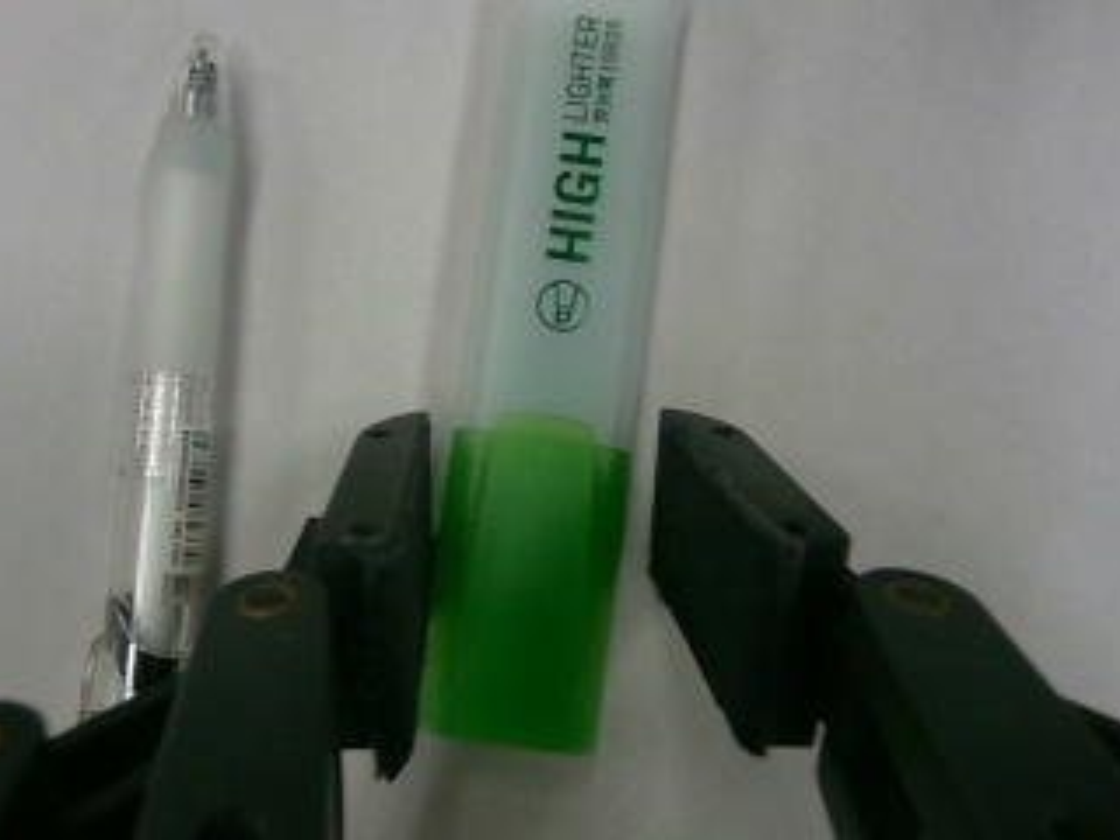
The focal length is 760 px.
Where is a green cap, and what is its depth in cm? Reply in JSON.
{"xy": [537, 481], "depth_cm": 8.7}
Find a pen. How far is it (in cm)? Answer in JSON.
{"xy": [166, 526], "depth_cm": 10.3}
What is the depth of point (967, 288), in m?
0.12
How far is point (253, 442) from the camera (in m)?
0.11
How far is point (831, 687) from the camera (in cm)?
6.5
